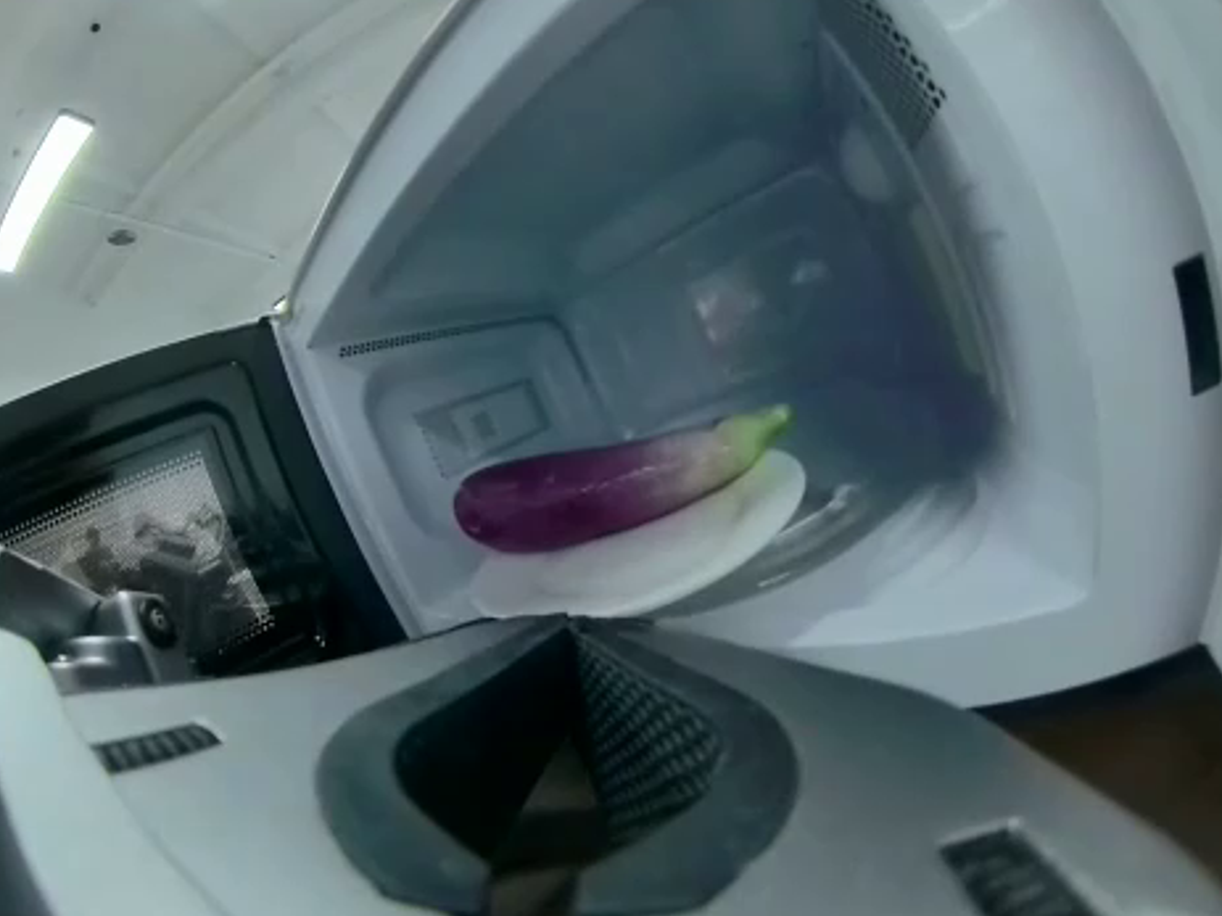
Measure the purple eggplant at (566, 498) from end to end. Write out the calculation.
Actual size ≈ 13.8 cm
Endpoints: (456, 521), (759, 459)
Apparent size = sqrt((759 - 456)^2 + (521 - 459)^2) = 309 px
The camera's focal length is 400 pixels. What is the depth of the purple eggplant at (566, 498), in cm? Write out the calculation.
Depth = focal length * actual size / apparent size = 400 * 13.8 / 309 = 17.9 cm
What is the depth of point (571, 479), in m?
0.166
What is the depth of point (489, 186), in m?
0.145
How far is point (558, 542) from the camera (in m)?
0.166
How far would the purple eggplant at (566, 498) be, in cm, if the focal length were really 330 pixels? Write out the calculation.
Depth = focal length * actual size / apparent size = 330 * 13.8 / 309 = 14.7 cm
